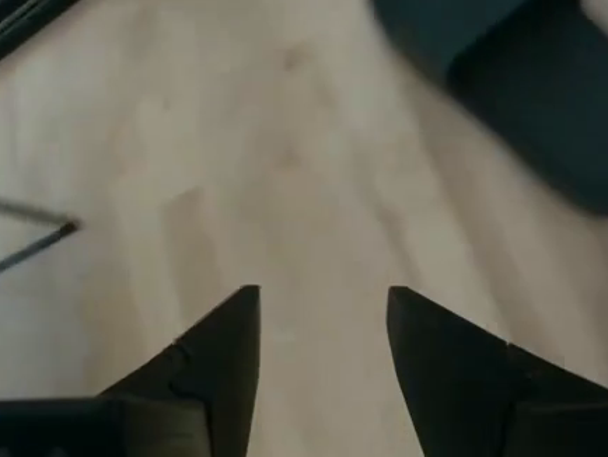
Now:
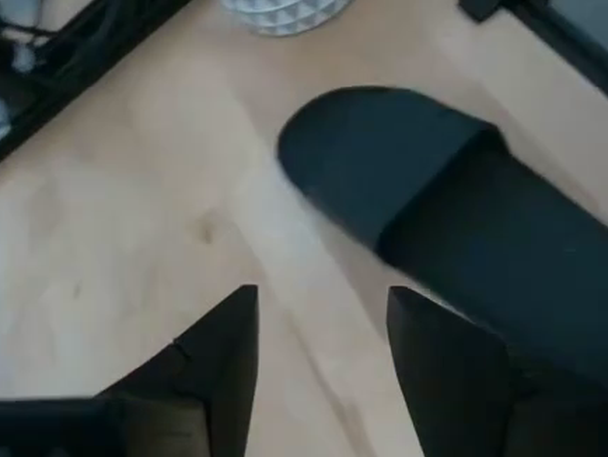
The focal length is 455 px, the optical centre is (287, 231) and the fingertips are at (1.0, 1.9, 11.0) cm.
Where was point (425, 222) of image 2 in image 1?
[489, 62]
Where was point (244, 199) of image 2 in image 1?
[331, 37]
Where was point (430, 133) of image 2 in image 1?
out of view
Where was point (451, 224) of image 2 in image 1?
[512, 66]
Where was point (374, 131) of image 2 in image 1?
out of view
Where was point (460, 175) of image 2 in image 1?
[528, 22]
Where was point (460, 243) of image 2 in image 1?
[516, 82]
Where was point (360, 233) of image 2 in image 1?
[431, 67]
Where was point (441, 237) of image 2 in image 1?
[501, 76]
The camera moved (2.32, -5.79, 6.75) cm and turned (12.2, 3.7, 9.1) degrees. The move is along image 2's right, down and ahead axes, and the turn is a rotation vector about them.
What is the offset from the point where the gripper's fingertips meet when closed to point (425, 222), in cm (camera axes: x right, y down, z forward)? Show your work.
Match in image 1: (489, 62)
Lens distortion: small
Without the rotation = (489, 62) rotated by (-12.2, -3.7, -9.1) degrees = (425, 143)
Disparity in y = 143 − 222 = -79 px
Pixels from centre = 143 − 231 = -88 px
Depth = (focal length × move down − pixels from centre × move ahead) ÷ disparity = (455 × (-5.79) − (-88) × 6.75) ÷ (-79) = (-2634.45 − (-594)) ÷ (-79) = -2040.45 ÷ (-79) = 25.8 cm
Right of the camera = (x − centre x) × depth ÷ focal length = (425 − 287) × 25.8 ÷ 455 = 7.8 cm
Down from the camera = (y − centre y) × depth ÷ focal length = (222 − 231) × 25.8 ÷ 455 = -0.5 cm
Offset = (right, down, depth) − fingertips = (7.8, -0.5, 25.8) − (1.0, 1.9, 11.0) = (6.8, -2.4, 14.8) cm
Between the fingers? no
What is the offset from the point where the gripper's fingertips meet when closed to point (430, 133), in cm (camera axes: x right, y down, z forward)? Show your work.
Match in image 1: out of view, so can't triangulate
Estimated depth ≈ 25.3 cm
Right of the camera = (x − centre x) × depth ÷ focal length = (430 − 287) × 25.3 ÷ 455 = 8.0 cm
Down from the camera = (y − centre y) × depth ÷ focal length = (133 − 231) × 25.3 ÷ 455 = -5.4 cm
Offset = (right, down, depth) − fingertips = (8.0, -5.4, 25.3) − (1.0, 1.9, 11.0) = (7.0, -7.3, 14.3) cm
Between the fingers? no
